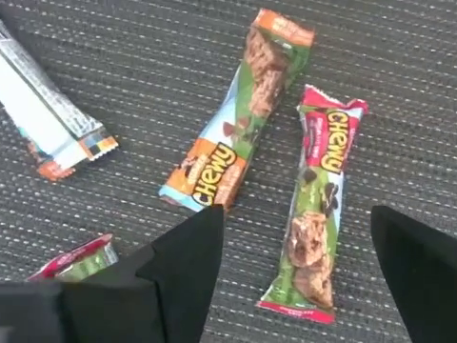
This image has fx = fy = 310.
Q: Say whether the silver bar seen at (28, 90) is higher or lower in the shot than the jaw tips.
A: higher
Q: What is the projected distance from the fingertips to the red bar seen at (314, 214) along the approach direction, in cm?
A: 3.6 cm
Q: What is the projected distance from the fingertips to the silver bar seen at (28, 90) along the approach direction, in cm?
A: 6.5 cm
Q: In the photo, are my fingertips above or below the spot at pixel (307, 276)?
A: above
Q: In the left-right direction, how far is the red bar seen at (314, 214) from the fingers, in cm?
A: right by 1.0 cm
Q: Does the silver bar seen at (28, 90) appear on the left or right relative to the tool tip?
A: left
